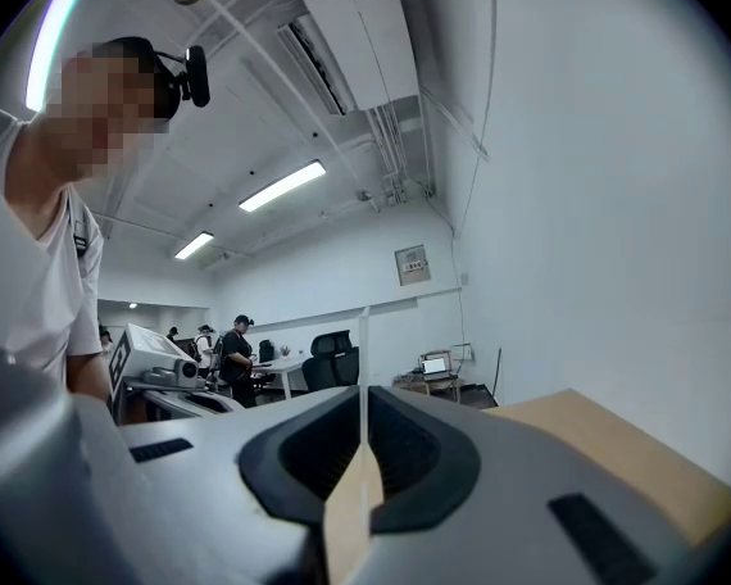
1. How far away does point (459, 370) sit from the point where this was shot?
2.38 m from the camera.
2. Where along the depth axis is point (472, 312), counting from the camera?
Its depth is about 2.37 m.
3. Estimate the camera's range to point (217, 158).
About 1.79 m from the camera.
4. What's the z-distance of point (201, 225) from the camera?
About 2.84 m from the camera.
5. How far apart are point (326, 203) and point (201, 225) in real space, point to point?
Roughly 2.39 m in a straight line.
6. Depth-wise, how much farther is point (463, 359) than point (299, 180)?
Depth difference is 0.54 m.
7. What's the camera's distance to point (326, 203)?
2.91 m or so.
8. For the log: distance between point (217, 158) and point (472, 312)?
About 3.84 m.
